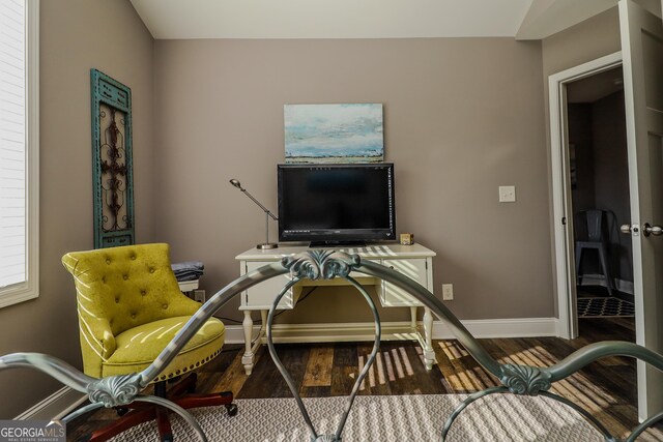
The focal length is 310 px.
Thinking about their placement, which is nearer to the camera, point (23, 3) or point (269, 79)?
point (23, 3)

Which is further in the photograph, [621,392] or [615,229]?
[615,229]

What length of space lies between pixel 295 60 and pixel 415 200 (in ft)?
4.79

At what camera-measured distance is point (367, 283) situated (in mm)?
2438

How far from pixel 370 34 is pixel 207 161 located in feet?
5.32

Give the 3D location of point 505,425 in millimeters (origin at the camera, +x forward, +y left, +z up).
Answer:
(1428, -787, -931)

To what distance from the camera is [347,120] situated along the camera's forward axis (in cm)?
245

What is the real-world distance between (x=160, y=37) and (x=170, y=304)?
2.09 m

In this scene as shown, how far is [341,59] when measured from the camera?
2.50m

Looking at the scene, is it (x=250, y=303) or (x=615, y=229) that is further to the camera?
(x=615, y=229)

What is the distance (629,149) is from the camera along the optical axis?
1.43 meters

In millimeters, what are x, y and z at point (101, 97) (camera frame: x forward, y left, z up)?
(1918, 1405, 751)

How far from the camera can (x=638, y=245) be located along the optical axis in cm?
140

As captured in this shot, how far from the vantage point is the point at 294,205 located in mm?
2330

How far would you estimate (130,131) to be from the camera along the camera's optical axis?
7.25ft

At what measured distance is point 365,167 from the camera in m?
2.32

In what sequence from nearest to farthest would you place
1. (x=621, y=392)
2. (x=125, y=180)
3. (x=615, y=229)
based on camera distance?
1. (x=621, y=392)
2. (x=125, y=180)
3. (x=615, y=229)

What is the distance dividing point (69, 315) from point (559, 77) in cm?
357

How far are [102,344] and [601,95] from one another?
18.7 feet

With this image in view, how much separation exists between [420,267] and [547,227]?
1274 mm

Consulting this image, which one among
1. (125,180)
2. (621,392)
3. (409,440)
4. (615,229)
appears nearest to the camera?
(409,440)

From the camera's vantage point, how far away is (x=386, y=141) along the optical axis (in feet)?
8.16

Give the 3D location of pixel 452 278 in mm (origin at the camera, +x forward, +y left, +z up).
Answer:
(2492, -956, -459)
